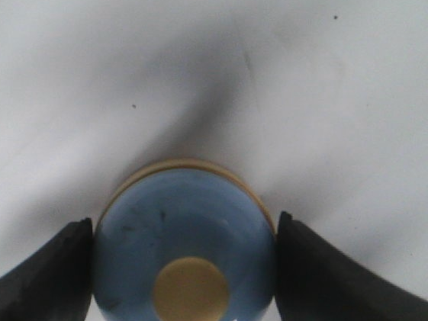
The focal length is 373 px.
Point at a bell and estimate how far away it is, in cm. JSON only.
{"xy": [184, 264], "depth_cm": 9.7}
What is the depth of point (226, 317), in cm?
10.1
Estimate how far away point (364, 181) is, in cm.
14.3
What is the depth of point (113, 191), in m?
0.135
